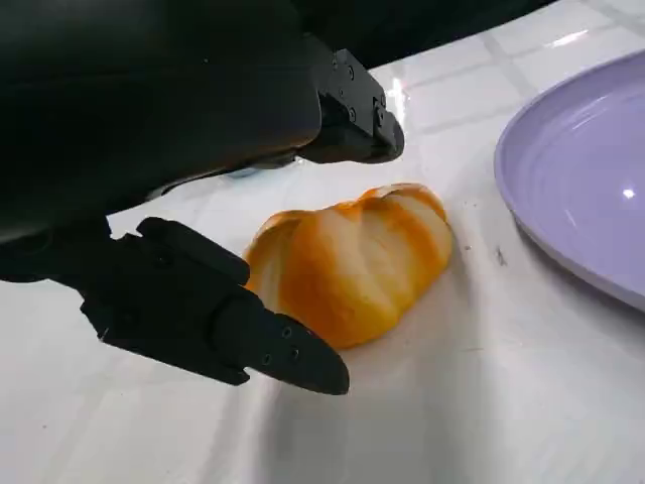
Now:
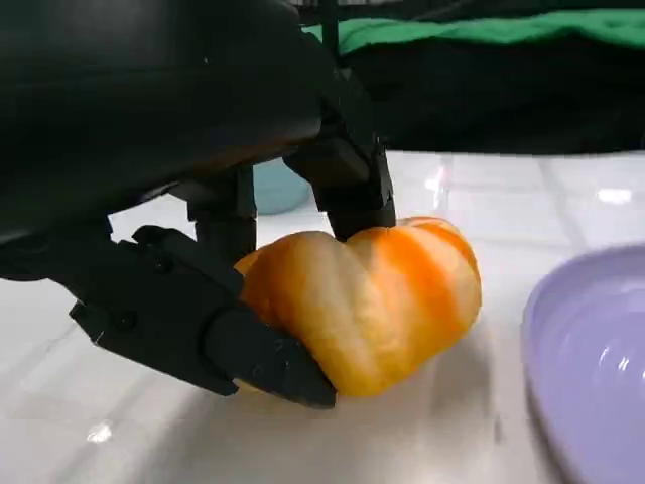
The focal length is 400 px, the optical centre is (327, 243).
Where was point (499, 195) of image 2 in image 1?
[452, 82]
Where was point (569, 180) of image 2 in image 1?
[511, 46]
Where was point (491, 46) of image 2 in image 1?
out of view
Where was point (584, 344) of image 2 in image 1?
[546, 176]
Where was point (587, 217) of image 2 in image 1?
[532, 74]
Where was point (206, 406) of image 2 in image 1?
hidden
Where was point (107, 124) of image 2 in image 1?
on the gripper
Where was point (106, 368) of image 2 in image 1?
hidden
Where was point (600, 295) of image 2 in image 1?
[551, 135]
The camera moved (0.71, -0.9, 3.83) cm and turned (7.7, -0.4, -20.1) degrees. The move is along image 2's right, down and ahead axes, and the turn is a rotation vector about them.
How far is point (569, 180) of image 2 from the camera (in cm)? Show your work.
Match in image 1: (511, 46)
Lens distortion: small
With the camera's turn undone = (511, 46) rotated by (-7.7, 0.4, 20.1) degrees = (552, 178)
Disparity in x = 552 - 569 = -17 px
Pixels from centre = 552 - 327 = 225 px
Depth = (focal length * move right - pixels from centre * move ahead) / disparity = (400 * 0.71 - 225 * 3.83) / (-17) = (284 - 861.75) / (-17) = -577.75 / (-17) = 34.0 cm
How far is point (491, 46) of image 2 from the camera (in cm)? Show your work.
Match in image 1: out of view, so can't triangulate
Depth by eye ≈ 50.3 cm
